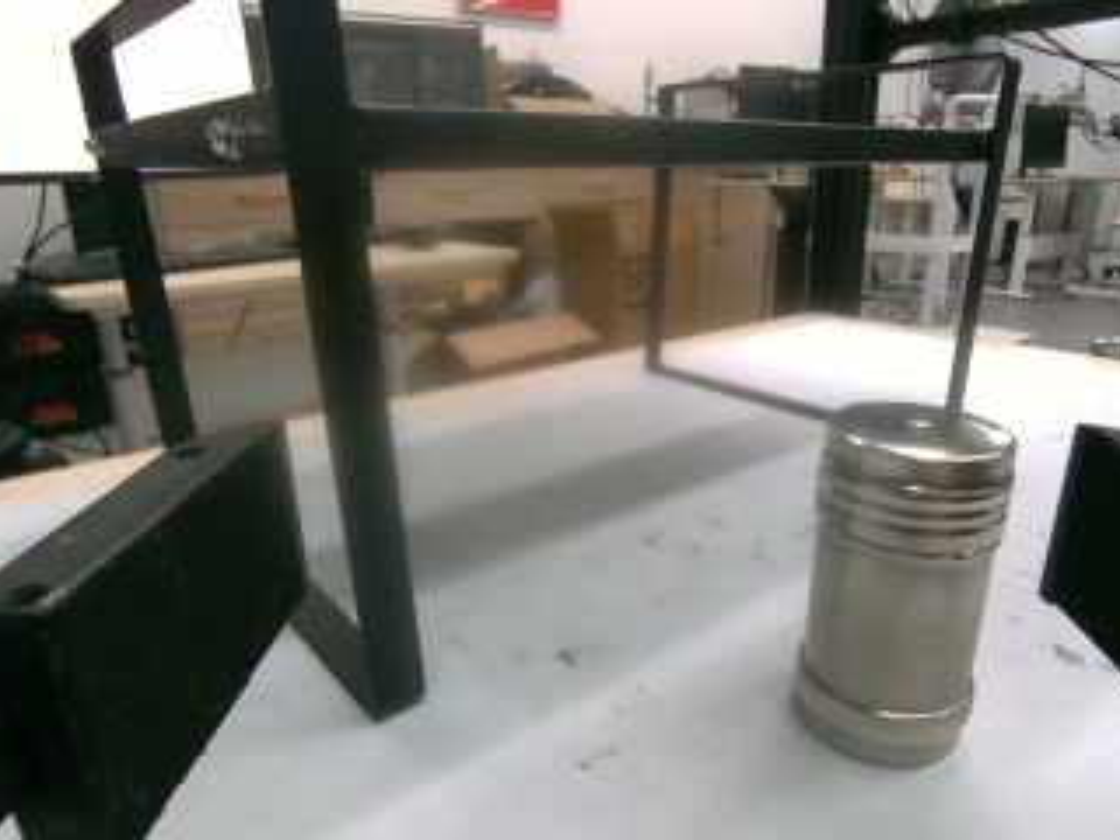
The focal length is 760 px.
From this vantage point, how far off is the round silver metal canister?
155 millimetres

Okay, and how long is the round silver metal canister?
84 millimetres

